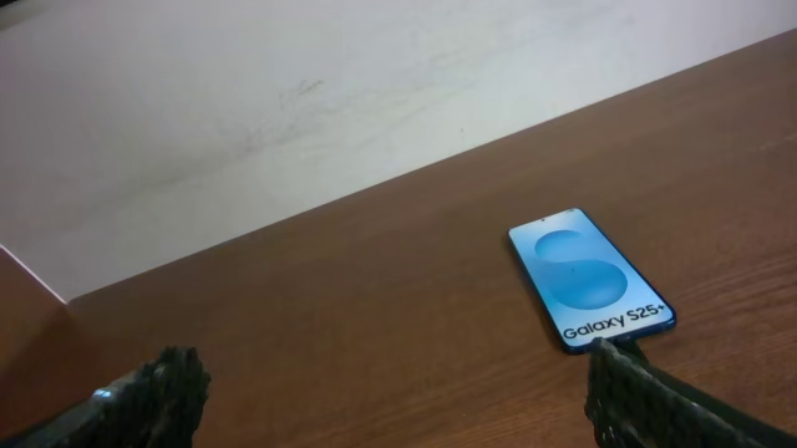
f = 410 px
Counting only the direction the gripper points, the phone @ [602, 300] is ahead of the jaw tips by 6.7 in.
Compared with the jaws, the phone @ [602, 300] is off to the right.
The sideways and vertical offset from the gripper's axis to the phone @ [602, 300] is 5.9 in right and 4.3 in down.
